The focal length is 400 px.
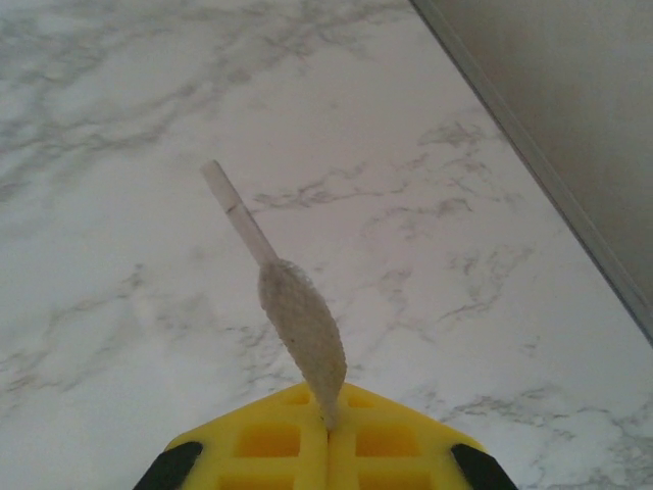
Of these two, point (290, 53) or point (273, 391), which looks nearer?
point (273, 391)

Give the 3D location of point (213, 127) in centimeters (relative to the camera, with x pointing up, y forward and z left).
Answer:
(8.4, 27.9, 7.8)

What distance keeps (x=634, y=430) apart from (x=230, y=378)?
24.3cm

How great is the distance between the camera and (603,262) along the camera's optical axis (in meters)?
0.28

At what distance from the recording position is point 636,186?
0.27 meters

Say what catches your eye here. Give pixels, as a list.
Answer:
- lace (301, 331)

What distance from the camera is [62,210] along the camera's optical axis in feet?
0.83

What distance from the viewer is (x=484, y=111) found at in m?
0.30

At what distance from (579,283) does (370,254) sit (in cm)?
14.0

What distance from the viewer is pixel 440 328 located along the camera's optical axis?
24.9cm

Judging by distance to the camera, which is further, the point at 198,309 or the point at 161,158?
the point at 161,158

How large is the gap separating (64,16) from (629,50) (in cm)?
38.7

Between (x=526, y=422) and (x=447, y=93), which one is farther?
(x=447, y=93)

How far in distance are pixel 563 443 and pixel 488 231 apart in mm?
135

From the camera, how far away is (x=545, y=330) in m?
0.25

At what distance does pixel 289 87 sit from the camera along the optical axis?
11.52 inches

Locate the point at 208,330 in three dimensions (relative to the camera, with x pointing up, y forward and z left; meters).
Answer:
(-0.049, 0.238, 0.070)

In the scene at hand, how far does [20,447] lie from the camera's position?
0.21 m
